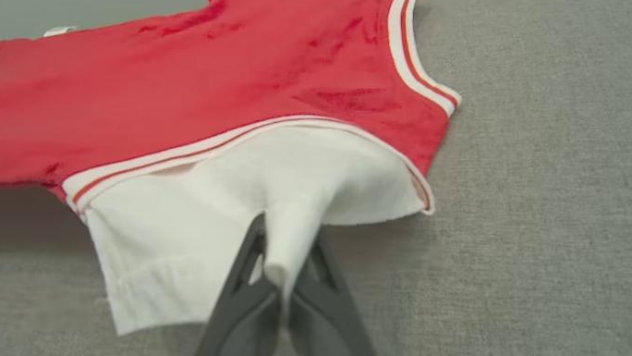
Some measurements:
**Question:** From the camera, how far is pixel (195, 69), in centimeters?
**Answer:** In this image, the depth of pixel (195, 69) is roughly 29.4 cm.

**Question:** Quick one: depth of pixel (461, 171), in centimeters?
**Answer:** From the viewpoint of this photo, pixel (461, 171) is 22.3 cm away.

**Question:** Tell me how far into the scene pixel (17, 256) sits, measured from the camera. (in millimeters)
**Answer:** Pixel (17, 256) has a depth from the camera of 232 mm.

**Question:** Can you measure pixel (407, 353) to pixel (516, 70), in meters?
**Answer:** In the real scene, pixel (407, 353) and pixel (516, 70) are separated by 0.181 m, point to point.

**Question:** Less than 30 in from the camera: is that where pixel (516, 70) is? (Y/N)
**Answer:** Y

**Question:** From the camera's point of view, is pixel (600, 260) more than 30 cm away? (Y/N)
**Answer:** N

